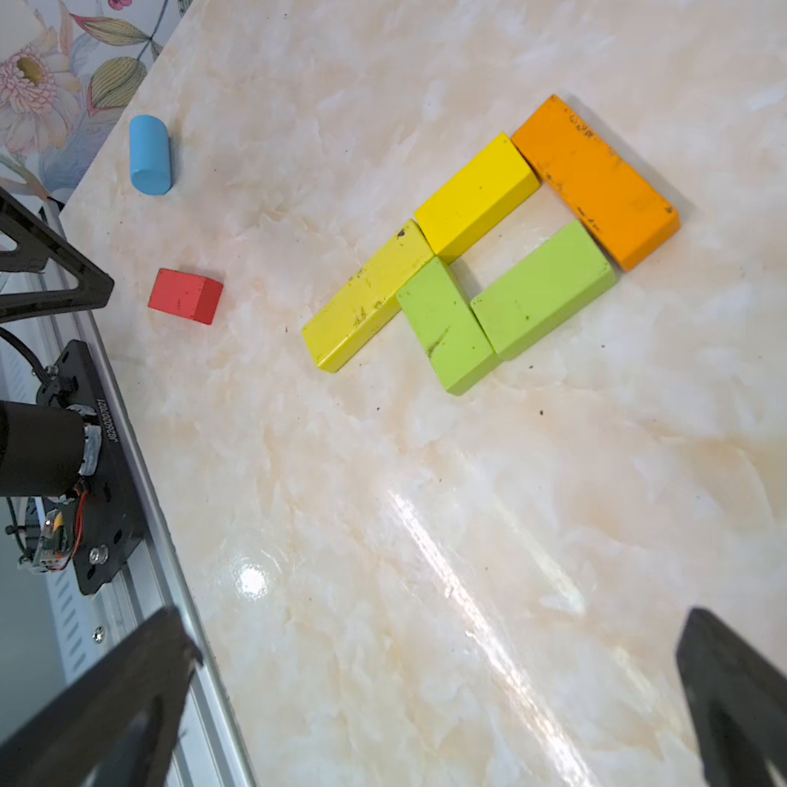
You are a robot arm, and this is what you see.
Operator: In the wrist view, how should the gripper be shifted to sit in line with the orange block near (631, 220)?
A: left by 78 mm / up by 45 mm B: right by 78 mm / up by 45 mm C: left by 78 mm / down by 45 mm D: right by 78 mm / down by 45 mm
Robot: B
Operator: Say how far the tool tip is from the red block near (186, 294).
A: 1530 mm B: 3289 mm C: 331 mm D: 711 mm
Robot: C
Operator: How far past the fingertips, in the pointing direction, is the orange block near (631, 220)?
A: 152 mm B: 74 mm
Robot: A
